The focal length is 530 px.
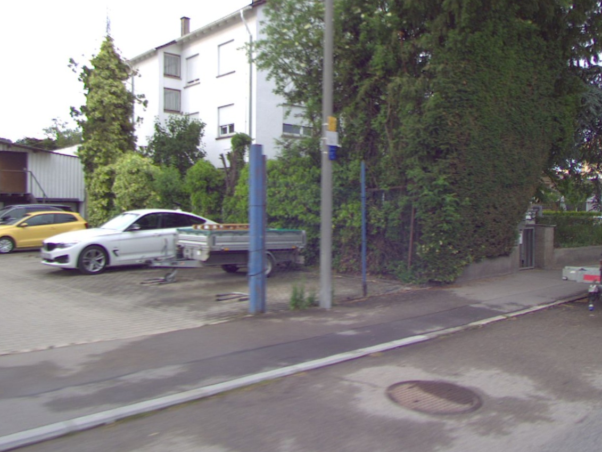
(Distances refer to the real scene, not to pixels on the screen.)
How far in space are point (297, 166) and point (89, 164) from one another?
13.4m

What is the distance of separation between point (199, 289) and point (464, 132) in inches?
223

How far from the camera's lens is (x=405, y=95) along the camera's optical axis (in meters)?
10.3

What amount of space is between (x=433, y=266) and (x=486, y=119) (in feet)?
9.46

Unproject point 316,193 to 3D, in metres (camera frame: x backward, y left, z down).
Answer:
(-12.94, -0.38, -0.77)

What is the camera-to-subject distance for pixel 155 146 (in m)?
22.0

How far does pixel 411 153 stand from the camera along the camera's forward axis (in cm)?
1046

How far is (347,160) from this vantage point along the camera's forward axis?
12.8m

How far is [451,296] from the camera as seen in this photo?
8940 mm

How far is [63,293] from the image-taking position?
30.6ft

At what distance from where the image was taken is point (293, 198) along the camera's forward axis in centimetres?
1341

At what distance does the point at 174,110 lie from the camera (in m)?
26.7

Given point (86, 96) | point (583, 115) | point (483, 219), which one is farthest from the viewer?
point (86, 96)

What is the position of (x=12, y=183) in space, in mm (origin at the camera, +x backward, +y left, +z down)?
(-23910, 13156, -1886)

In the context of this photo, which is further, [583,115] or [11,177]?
[11,177]

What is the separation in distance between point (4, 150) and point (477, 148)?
70.9 ft

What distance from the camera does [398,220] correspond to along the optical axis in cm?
1132

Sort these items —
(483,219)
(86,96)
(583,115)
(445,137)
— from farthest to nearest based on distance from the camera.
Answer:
(86,96) → (583,115) → (483,219) → (445,137)

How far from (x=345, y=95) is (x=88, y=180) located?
15.3 meters

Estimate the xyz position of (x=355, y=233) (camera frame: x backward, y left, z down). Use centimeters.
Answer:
(-1219, -125, 16)

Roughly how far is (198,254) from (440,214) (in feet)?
16.5

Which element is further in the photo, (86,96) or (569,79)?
(86,96)

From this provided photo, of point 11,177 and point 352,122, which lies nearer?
point 352,122
